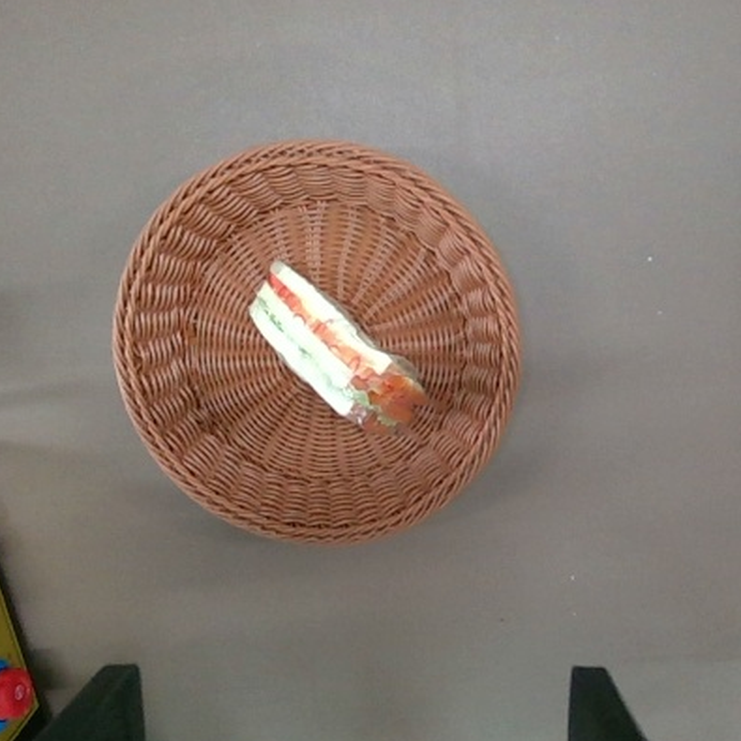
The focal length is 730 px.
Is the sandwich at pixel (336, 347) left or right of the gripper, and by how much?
Left 3.8 cm.
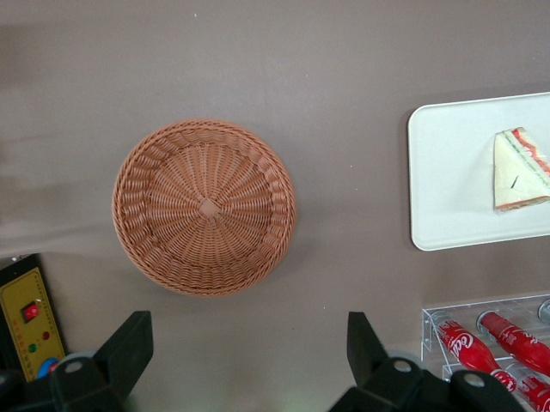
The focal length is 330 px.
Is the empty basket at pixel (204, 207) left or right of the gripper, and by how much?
Left 11.2 cm.
